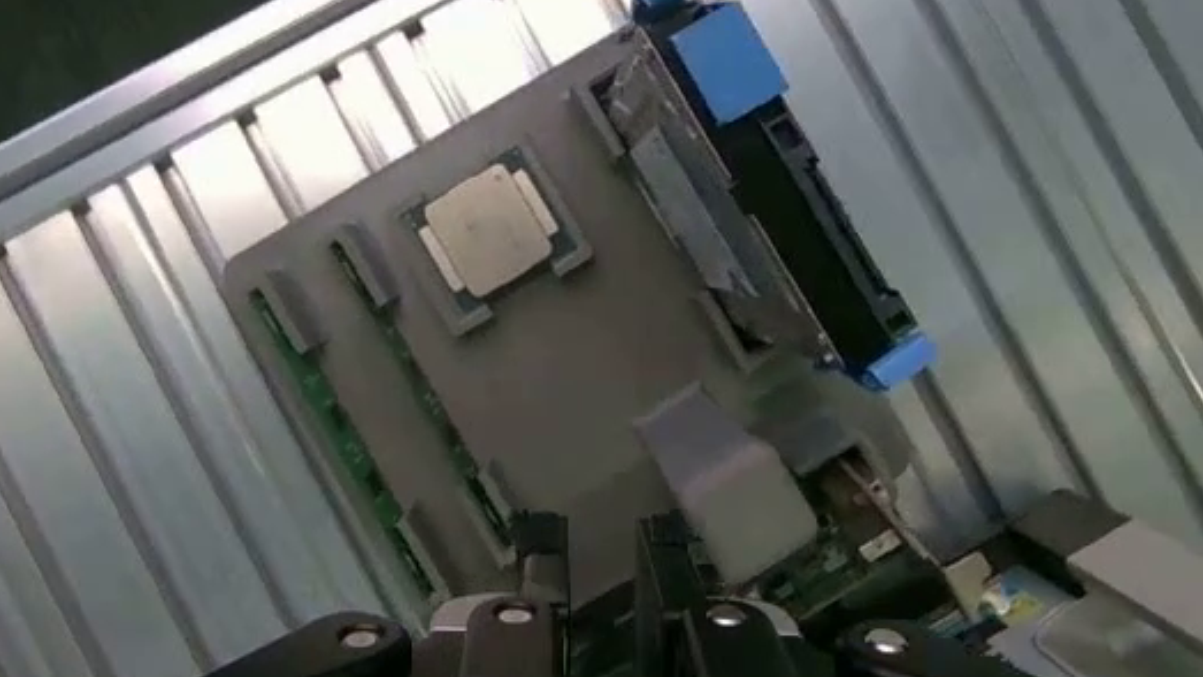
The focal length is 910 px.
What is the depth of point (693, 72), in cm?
22.4
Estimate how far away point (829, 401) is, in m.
0.373
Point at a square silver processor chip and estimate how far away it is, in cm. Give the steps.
Pixel: (491, 229)
Edge pixels: (437, 262), (541, 198)
Apparent span = √((541 − 437)² + (262 − 198)²) = 122 px
Real span ≈ 4.8 cm
Depth = focal length × real span ÷ apparent span = 910 × 4.8 ÷ 122 = 35.8 cm
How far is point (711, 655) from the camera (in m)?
0.097
